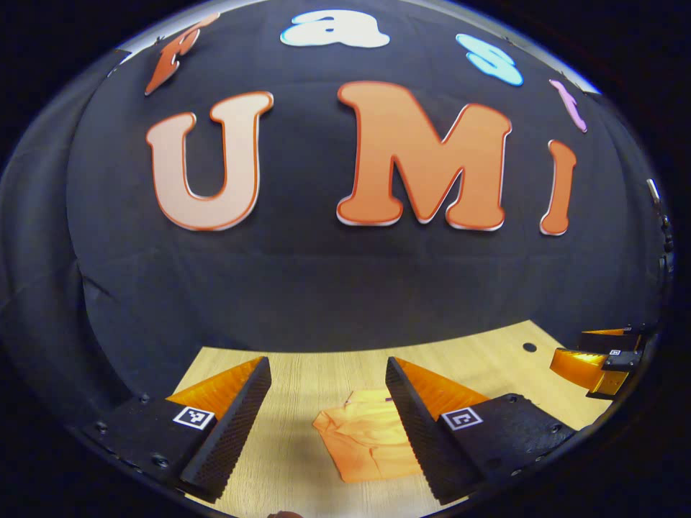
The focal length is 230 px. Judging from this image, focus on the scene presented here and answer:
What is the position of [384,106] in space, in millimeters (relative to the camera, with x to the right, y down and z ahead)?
(63, -260, 273)

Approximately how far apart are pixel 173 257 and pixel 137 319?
232 millimetres

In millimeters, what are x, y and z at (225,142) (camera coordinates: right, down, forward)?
(-180, -208, 277)

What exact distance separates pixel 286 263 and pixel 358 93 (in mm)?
336

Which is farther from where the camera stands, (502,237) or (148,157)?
(502,237)

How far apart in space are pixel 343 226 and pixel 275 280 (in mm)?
158

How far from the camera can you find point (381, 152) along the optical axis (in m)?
0.306

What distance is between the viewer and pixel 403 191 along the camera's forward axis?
13.25 inches

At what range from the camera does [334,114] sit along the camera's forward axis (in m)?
0.280

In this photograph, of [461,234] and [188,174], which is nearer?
[188,174]

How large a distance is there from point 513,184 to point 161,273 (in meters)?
0.731

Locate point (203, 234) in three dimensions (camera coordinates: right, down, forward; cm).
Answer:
(-24.3, -4.9, 34.0)

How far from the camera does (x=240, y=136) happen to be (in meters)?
0.277

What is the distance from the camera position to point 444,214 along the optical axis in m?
0.351

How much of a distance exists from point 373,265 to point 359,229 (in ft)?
0.249

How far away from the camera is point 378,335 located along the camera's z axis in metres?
0.458

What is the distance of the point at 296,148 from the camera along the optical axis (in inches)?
11.74

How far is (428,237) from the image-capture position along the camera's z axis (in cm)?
36.7

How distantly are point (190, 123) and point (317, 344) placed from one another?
1.786 ft

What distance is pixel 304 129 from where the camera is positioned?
28.7 cm
